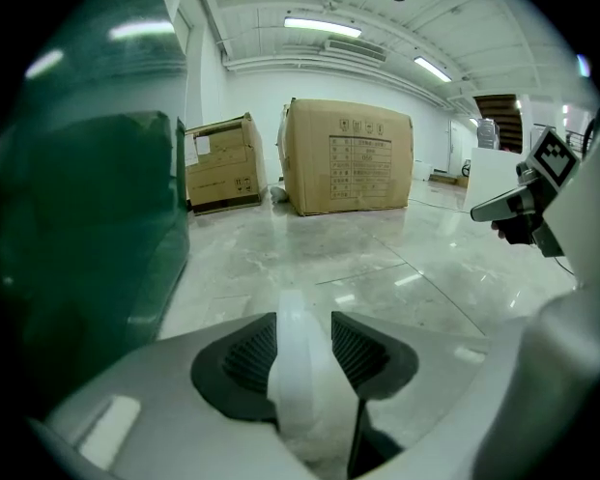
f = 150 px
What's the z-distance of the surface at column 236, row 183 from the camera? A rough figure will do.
786 mm
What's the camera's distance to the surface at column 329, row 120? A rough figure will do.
427 mm
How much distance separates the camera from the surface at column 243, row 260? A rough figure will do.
324 mm
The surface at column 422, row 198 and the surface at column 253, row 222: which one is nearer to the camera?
The surface at column 253, row 222
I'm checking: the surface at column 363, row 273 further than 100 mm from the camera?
Yes
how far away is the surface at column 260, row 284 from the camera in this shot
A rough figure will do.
249 mm
